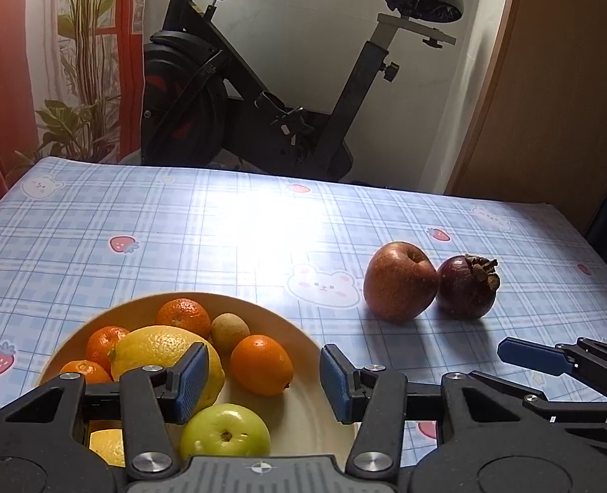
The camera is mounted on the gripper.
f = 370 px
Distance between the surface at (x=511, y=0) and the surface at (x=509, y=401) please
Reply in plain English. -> Estimated: 26 inches.
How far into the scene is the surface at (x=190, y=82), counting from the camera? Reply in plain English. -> The surface at (x=190, y=82) sits about 39 inches away.
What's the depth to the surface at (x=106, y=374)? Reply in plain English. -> 7 inches from the camera.
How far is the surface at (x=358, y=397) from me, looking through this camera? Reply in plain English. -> I'd say 4 inches.
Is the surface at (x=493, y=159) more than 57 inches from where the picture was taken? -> no
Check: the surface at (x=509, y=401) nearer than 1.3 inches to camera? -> no
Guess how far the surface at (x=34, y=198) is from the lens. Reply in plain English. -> It's roughly 14 inches from the lens.
